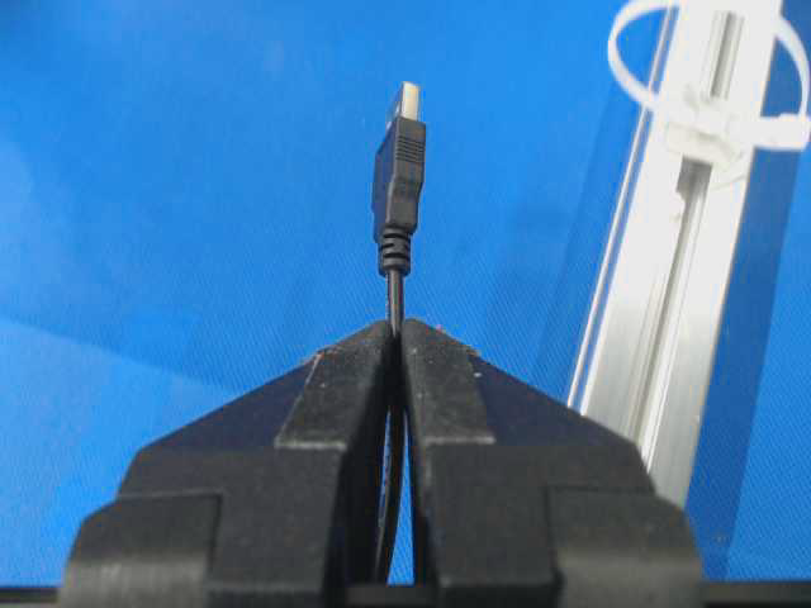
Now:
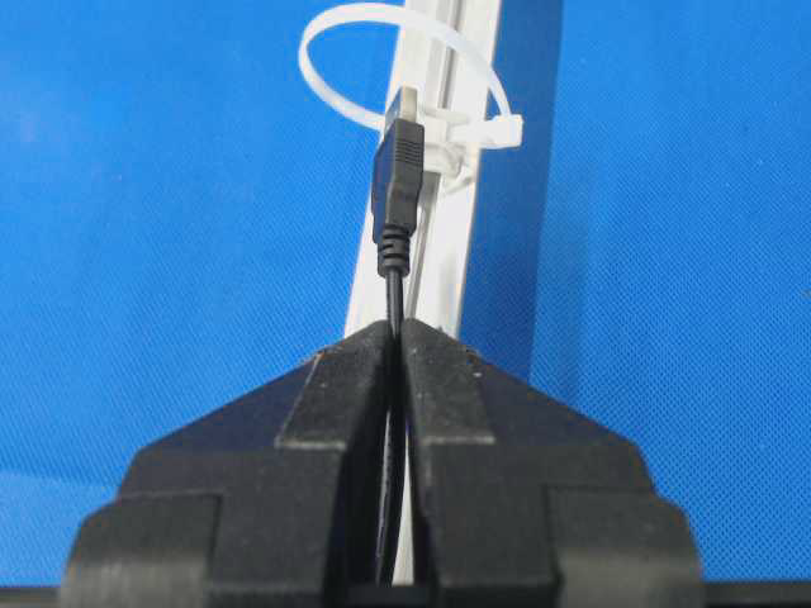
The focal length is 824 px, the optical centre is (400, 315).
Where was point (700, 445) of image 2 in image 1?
out of view
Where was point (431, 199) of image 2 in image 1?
[693, 189]
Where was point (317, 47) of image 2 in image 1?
[570, 16]
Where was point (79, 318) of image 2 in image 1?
[320, 256]
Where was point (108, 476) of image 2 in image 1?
hidden
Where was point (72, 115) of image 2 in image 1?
[323, 53]
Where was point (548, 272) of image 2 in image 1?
[788, 279]
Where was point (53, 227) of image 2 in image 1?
[300, 162]
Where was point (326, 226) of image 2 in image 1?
[567, 199]
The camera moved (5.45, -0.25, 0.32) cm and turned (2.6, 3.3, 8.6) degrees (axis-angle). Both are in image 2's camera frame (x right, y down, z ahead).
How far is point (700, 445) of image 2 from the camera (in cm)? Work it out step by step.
Same point in image 1: out of view, so can't triangulate
Depth ≈ 22.8 cm
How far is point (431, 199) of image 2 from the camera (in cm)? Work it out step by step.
Same point in image 1: (693, 189)
Lens distortion: small
Without the rotation = (693, 189) rotated by (-2.6, -3.3, -8.6) degrees = (620, 191)
Parallax in x = 620 - 431 = 189 px
Pixels from centre = 620 - 400 = 220 px
Depth = (focal length × move right - pixels from centre × move ahead) / parallax = (824 × 5.45 - 220 × 0.32) / 189 = (4490.8 - 70.4) / 189 = 4420.4 / 189 = 23.4 cm
